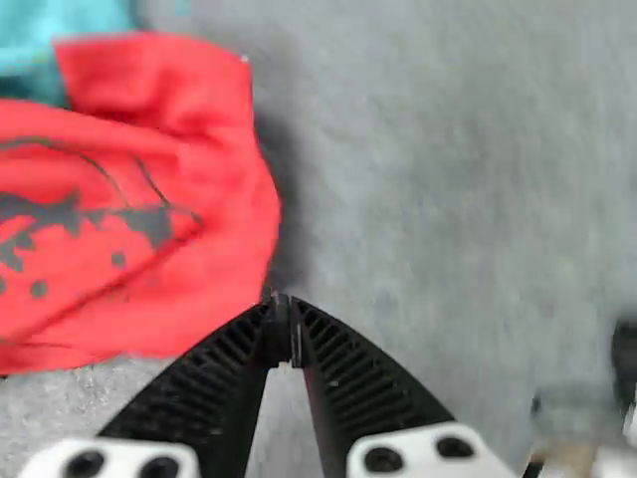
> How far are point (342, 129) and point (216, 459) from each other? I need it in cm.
24 cm
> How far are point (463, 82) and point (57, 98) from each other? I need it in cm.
24 cm
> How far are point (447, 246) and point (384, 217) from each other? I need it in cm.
4 cm
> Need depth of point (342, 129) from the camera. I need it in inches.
11 in
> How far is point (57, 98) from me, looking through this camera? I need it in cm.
25 cm
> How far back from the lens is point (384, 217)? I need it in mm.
291 mm
